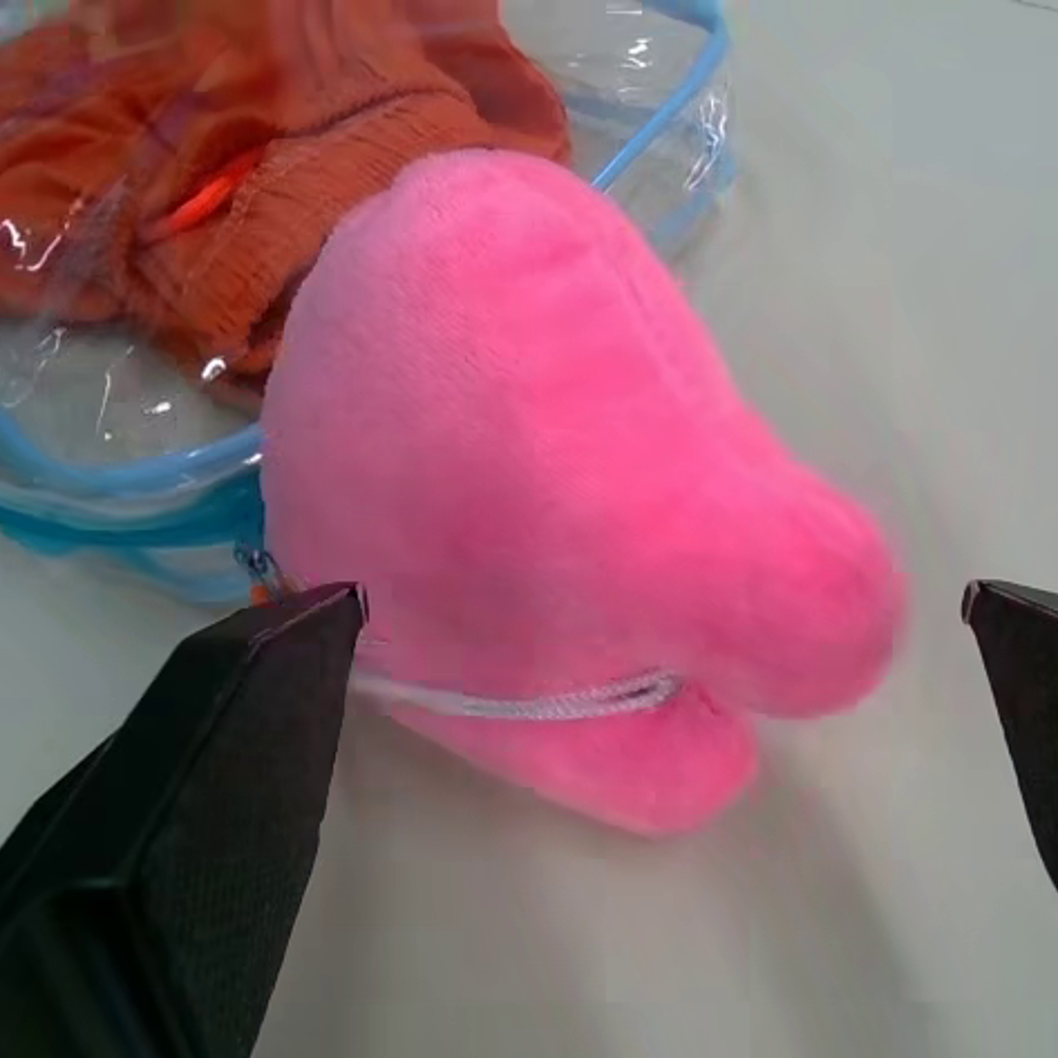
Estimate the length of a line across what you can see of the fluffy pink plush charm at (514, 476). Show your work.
True size ≈ 10.0 cm
Endpoints: (327, 244), (752, 772)
Apparent size = √((752 - 327)² + (772 - 244)²) = 678 px
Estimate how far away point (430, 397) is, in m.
0.10
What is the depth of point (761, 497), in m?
0.10
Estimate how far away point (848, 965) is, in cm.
13.5
